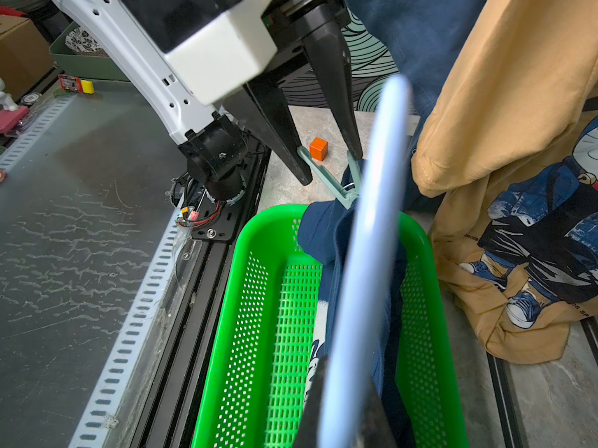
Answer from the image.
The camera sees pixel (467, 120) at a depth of 17.9 cm.
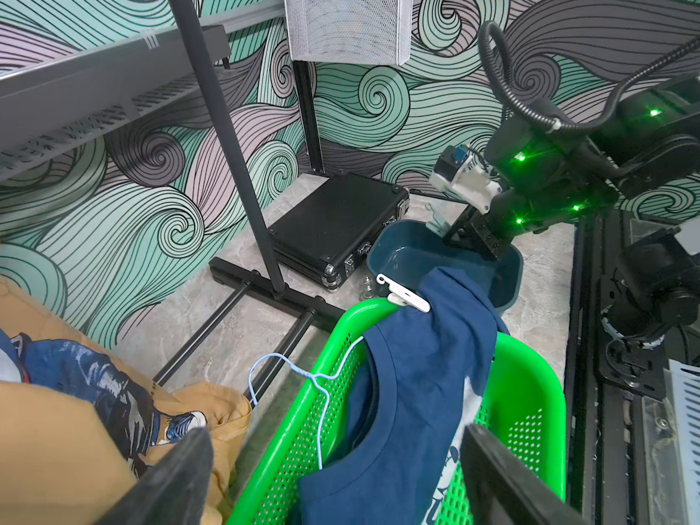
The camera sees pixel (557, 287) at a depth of 53.9 cm.
